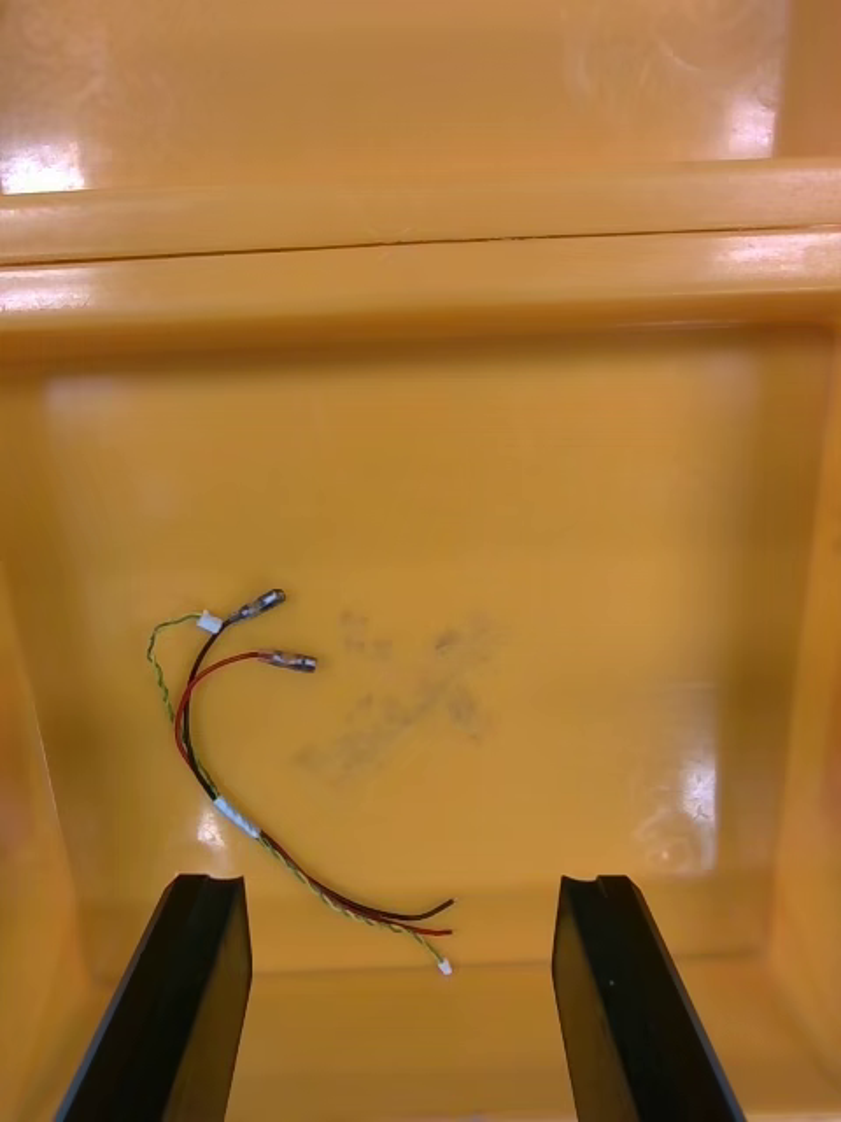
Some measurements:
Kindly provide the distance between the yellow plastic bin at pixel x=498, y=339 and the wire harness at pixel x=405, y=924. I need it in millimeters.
244
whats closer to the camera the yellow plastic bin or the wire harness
yellow plastic bin
